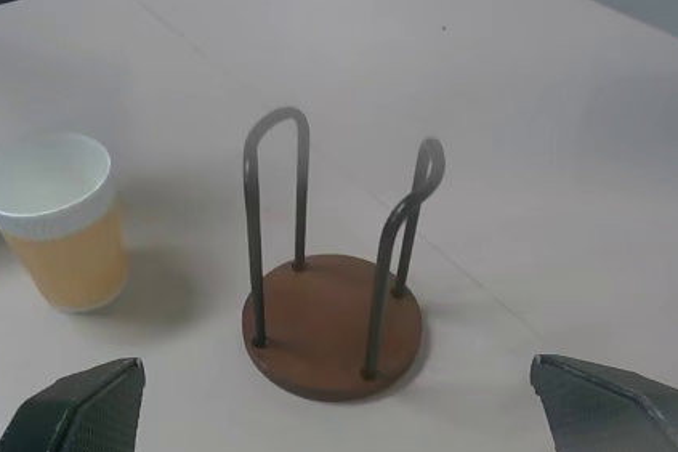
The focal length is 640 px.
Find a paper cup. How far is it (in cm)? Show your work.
Position in the image: (71, 255)
Edges: (19, 142), (119, 289)
Size in the image = √((119 − 19)² + (289 − 142)²) = 178 px
True size ≈ 9.7 cm
Depth = focal length × true size ÷ size in the image = 640 × 9.7 ÷ 178 = 34.9 cm
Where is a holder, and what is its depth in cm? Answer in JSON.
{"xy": [327, 335], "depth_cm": 35.4}
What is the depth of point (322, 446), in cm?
31.5
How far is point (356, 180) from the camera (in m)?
0.440
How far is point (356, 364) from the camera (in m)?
0.342
